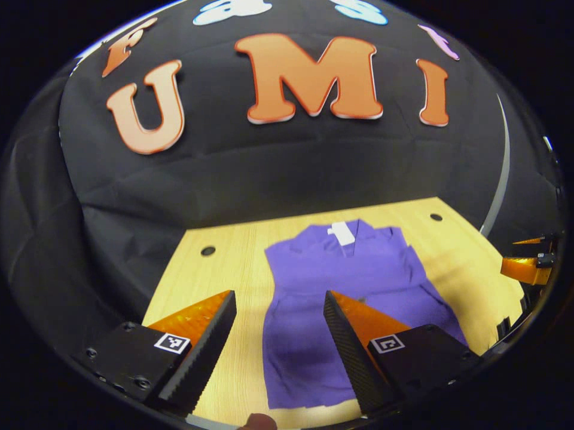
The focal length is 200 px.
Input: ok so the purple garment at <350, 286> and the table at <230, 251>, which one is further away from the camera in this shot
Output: The table.
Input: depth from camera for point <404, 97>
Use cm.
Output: 38.4 cm.
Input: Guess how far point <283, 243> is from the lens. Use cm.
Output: 61.1 cm.
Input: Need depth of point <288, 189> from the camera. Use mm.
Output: 626 mm.
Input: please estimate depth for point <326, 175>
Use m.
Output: 0.596 m.
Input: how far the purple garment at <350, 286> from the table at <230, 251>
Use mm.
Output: 398 mm.
